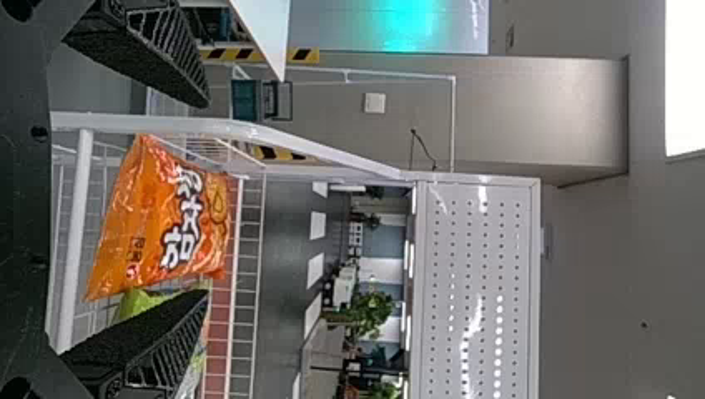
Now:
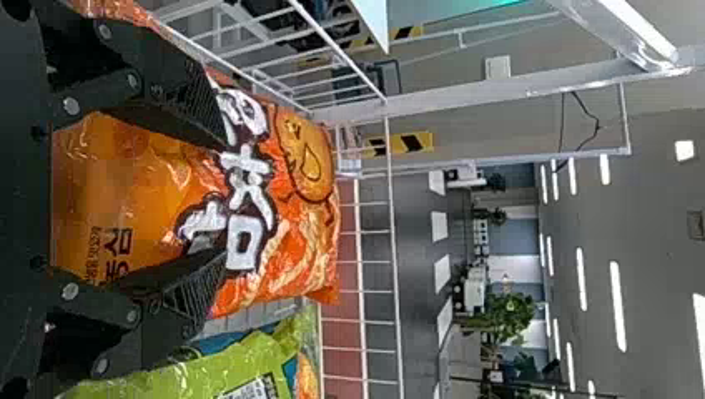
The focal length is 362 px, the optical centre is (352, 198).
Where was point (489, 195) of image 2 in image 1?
[367, 201]
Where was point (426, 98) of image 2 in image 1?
[288, 169]
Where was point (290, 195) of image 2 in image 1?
[207, 221]
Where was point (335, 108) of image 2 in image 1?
[235, 164]
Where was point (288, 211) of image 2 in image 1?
[206, 230]
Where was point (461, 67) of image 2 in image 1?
[345, 96]
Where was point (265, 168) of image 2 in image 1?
[200, 207]
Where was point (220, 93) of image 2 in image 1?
[184, 173]
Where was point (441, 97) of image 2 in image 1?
[296, 170]
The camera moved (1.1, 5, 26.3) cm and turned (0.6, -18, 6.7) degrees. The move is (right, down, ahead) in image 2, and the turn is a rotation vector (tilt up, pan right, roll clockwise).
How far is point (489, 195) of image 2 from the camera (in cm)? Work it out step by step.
Match in image 1: (367, 201)
Lens distortion: small
With the camera's turn undone = (367, 201) rotated by (-0.6, 18, -6.7) degrees = (487, 196)
Parallax in x = 487 - 489 = -2 px, too small to triangulate
Depth ≈ 784.6 cm
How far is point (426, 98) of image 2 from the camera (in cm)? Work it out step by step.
Match in image 1: (288, 169)
Lens distortion: small
With the camera's turn undone = (288, 169) rotated by (-0.6, 18, -6.7) degrees = (400, 174)
Parallax in y = 174 - 98 = 76 px
Pixels from centre = 174 - 198 = -24 px
Depth = (focal length · move down - pixels from centre · move ahead) / parallax = (362 · 5 - (-24) · 26.3) / 76 = (1810 - (-631.2)) / 76 = 2441.2 / 76 = 32.1 cm
